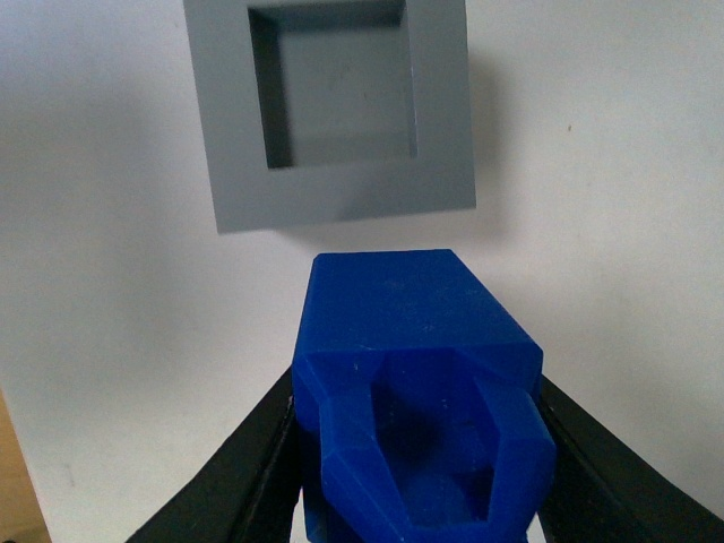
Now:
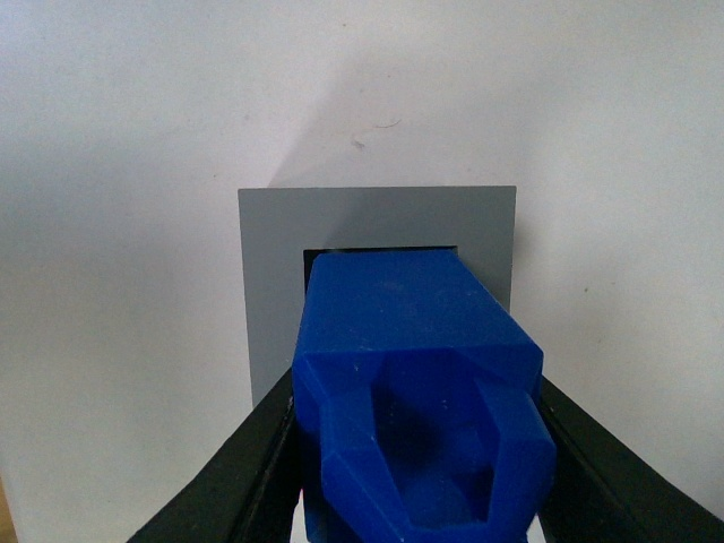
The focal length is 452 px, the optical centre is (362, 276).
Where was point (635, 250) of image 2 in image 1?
[616, 87]
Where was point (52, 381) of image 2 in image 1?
[31, 249]
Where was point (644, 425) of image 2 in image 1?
[643, 278]
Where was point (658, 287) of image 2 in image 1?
[645, 127]
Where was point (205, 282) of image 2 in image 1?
[175, 137]
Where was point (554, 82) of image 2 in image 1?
out of view
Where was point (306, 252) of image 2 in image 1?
[251, 14]
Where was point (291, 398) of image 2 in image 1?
on the gripper
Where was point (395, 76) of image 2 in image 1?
out of view
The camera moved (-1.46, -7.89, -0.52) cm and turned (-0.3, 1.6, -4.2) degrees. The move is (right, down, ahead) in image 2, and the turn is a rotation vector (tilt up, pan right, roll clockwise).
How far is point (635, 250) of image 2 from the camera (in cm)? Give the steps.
Same point in image 1: (616, 87)
Lens distortion: small
With the camera's turn undone = (616, 87) rotated by (0.3, -1.6, 4.2) degrees = (613, 106)
Disparity in y = 106 − 250 = -144 px
Pixels from centre = 106 − 276 = -170 px
Depth = (focal length × move down − pixels from centre × move ahead) / disparity = (452 × (-7.89) − (-170) × (-0.52)) / (-144) = (-3566.28 − 88.4) / (-144) = -3654.68 / (-144) = 25.4 cm
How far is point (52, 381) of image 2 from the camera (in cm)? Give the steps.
Same point in image 1: (31, 249)
Lens distortion: small
With the camera's turn undone = (31, 249) rotated by (0.3, -1.6, 4.2) degrees = (14, 221)
Disparity in y = 221 − 381 = -160 px
Pixels from centre = 221 − 276 = -55 px
Depth = (focal length × move down − pixels from centre × move ahead) / disparity = (452 × (-7.89) − (-55) × (-0.52)) / (-160) = (-3566.28 − 28.6) / (-160) = -3594.88 / (-160) = 22.5 cm
